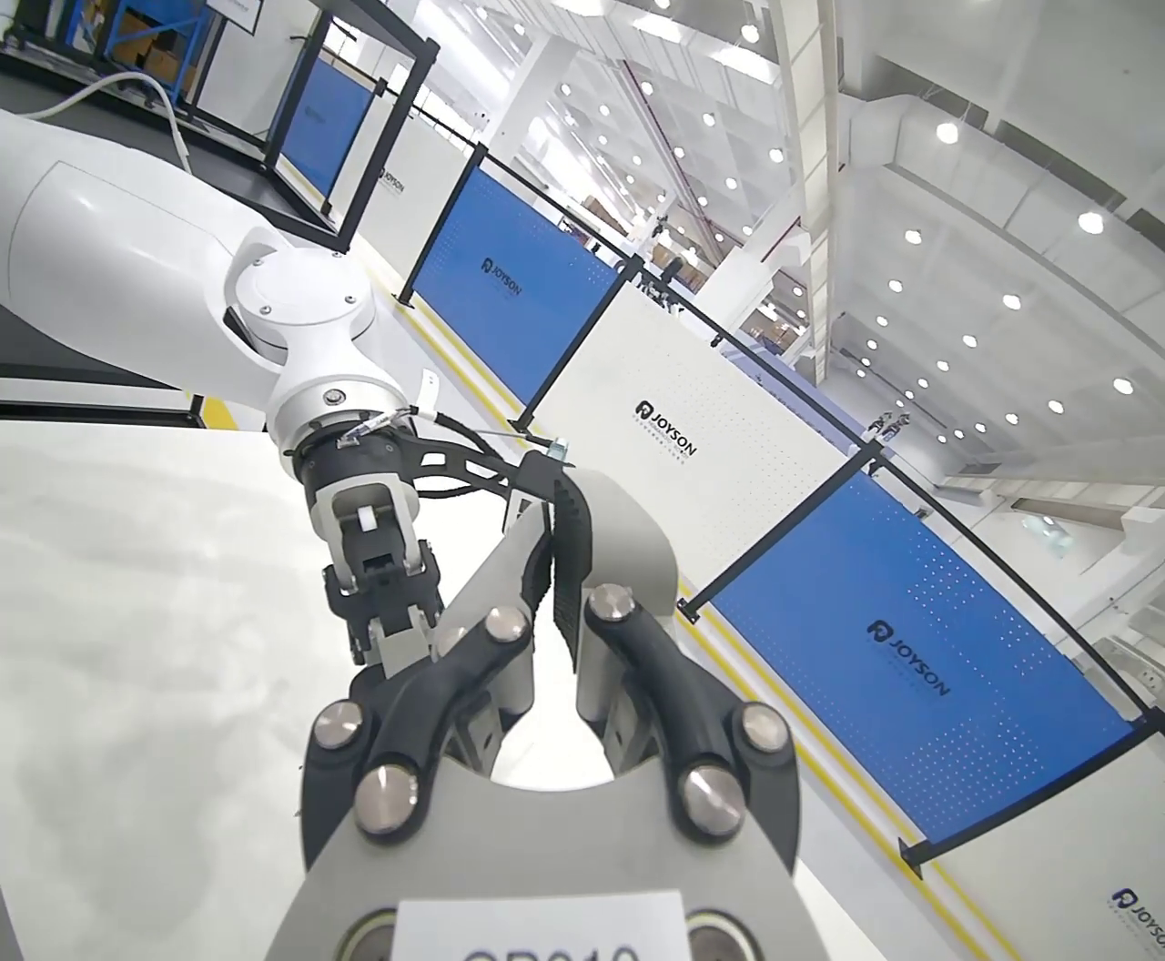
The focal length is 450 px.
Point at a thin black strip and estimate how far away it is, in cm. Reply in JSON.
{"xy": [633, 265], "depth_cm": 157.0}
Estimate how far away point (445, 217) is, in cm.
188.4
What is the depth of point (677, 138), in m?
4.093
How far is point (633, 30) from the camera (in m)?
3.230
